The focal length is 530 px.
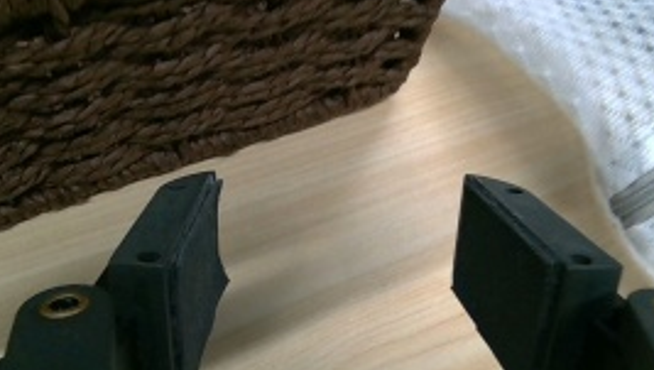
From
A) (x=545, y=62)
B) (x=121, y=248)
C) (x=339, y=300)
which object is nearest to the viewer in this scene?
(x=121, y=248)

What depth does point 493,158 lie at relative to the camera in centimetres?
18.5

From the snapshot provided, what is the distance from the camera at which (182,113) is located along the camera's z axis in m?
0.140

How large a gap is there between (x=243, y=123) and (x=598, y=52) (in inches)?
4.20

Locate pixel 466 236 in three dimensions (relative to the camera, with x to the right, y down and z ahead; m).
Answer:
(0.028, 0.010, 0.106)

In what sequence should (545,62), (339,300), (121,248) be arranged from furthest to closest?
(545,62) > (339,300) > (121,248)

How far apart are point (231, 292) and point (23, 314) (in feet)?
0.243

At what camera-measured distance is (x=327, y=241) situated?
6.04 inches

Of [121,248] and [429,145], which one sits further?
[429,145]

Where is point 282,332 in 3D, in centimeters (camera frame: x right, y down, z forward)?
(-1.2, 3.8, 13.6)

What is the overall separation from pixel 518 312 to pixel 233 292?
77 mm

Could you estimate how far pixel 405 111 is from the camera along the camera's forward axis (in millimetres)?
187

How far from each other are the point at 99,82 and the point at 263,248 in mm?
61

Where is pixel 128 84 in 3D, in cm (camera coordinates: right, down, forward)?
(-4.6, -2.3, 12.3)

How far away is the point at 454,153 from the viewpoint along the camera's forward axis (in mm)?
182

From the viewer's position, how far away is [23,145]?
0.392ft

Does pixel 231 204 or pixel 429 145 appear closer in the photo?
pixel 231 204

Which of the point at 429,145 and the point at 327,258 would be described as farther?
the point at 429,145

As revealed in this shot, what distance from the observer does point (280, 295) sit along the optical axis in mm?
142

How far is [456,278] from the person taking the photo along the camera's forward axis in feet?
0.371

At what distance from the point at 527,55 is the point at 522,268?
0.106 metres

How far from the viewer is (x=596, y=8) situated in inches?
6.96

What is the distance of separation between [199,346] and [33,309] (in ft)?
0.092
